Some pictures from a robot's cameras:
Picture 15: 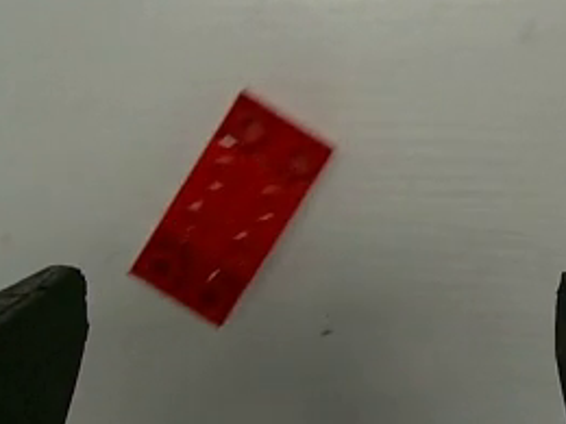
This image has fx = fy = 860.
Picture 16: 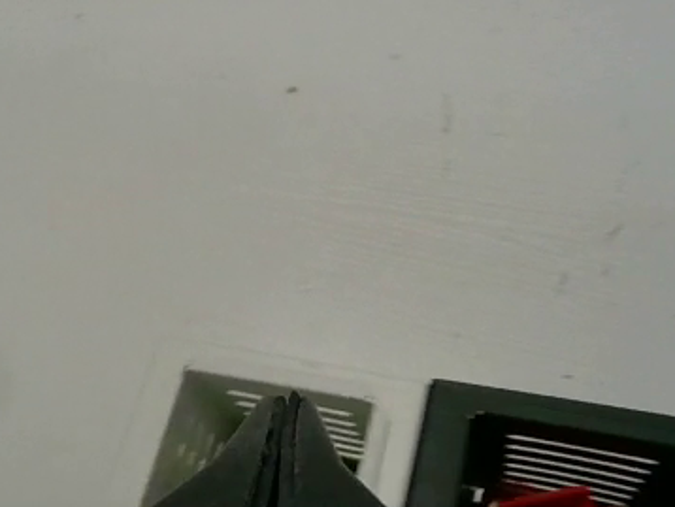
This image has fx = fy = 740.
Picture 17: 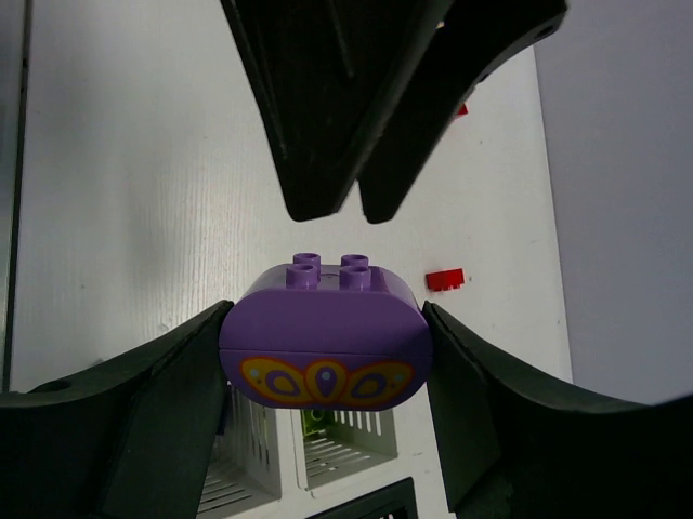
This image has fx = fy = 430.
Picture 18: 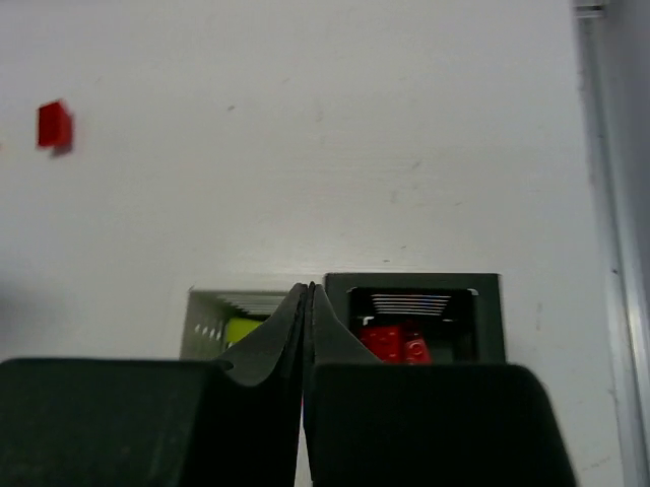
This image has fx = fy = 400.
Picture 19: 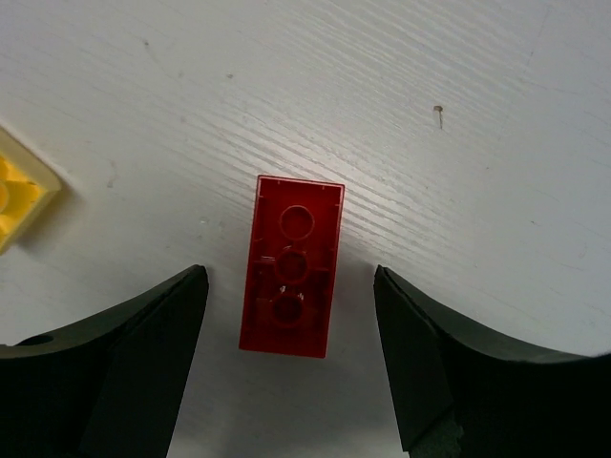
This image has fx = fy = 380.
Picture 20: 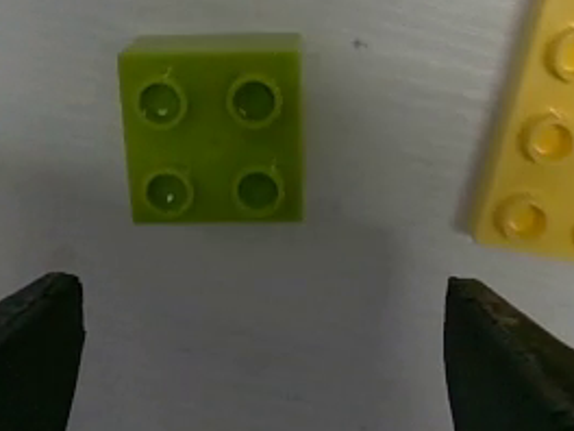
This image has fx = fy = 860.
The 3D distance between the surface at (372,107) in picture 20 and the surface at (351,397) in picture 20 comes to 0.066m.
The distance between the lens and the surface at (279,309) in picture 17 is 0.118m.
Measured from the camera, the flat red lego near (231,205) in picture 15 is 0.247m away.
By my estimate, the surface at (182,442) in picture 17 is 0.099m from the camera.
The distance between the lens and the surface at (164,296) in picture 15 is 0.274m.
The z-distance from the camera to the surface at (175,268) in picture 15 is 0.251m.
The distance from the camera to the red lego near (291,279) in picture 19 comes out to 0.134m.
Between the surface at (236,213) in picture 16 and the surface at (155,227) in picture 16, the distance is 0.055m.
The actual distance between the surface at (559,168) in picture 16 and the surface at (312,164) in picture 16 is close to 0.153m.
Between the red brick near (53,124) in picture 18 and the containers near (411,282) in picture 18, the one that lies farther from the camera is the red brick.
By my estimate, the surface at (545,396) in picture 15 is 0.272m from the camera.
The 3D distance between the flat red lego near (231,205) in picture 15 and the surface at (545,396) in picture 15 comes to 0.119m.
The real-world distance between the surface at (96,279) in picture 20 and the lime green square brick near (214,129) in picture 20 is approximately 0.051m.
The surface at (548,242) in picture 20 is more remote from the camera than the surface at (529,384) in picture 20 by 0.072m.
